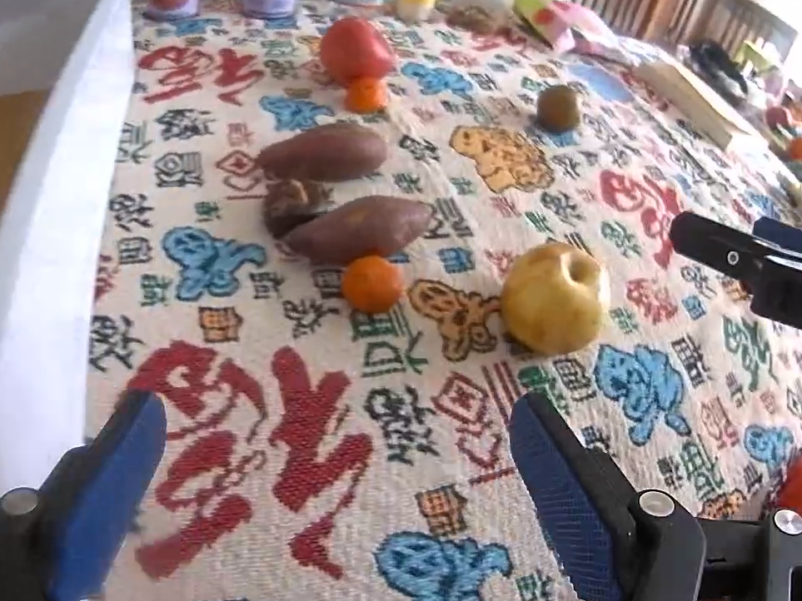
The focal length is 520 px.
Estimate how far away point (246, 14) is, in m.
0.56
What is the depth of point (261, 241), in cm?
31.5
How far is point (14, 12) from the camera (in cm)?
34.0
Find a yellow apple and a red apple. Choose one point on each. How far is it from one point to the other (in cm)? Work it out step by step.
Yellow apple: at (555, 291), depth ≈ 25.4 cm
Red apple: at (356, 52), depth ≈ 42.0 cm
Difference in the image plane ≈ 21.9 cm
Depth difference = 42.0 - 25.4 = 16.6 cm
Distance = sqrt(difference in the image plane^2 + depth difference^2) = sqrt(21.9^2 + 16.6^2) = 27.5 cm
